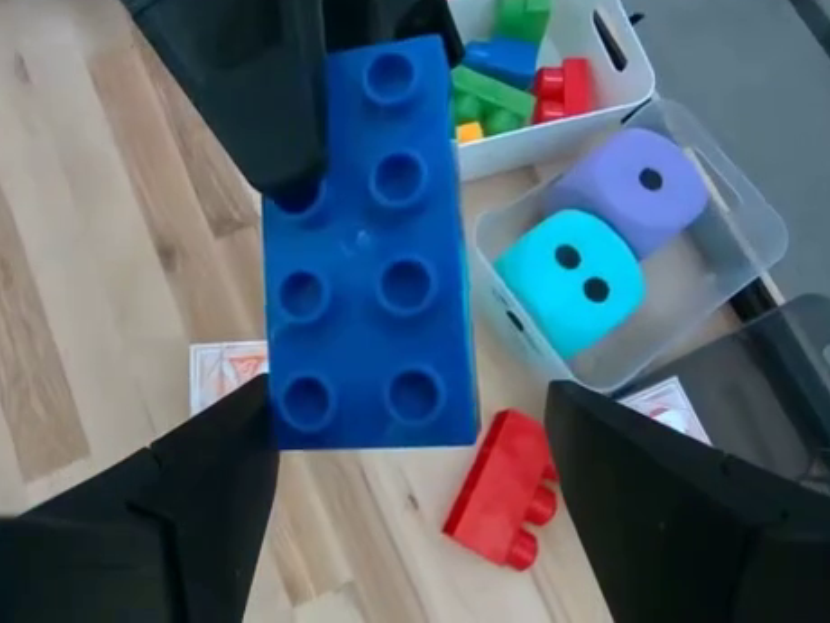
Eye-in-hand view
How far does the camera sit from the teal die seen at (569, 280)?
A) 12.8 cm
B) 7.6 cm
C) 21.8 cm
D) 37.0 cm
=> D
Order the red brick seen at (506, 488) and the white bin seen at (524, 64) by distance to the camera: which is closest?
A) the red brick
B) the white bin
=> A
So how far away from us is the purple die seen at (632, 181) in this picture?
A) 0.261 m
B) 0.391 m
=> B
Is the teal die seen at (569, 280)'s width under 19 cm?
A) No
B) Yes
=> B
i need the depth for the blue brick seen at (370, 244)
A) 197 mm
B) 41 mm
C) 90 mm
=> C
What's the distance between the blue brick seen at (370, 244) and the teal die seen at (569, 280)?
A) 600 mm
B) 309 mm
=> B
